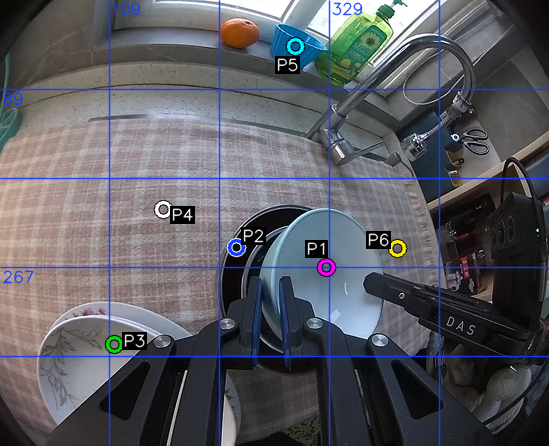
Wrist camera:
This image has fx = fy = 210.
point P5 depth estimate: 28.0cm
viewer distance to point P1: 17.2cm
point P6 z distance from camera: 35.8cm
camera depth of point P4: 20.2cm
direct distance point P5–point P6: 43.1cm
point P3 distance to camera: 11.8cm
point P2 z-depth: 14.8cm
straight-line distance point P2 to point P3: 13.8cm
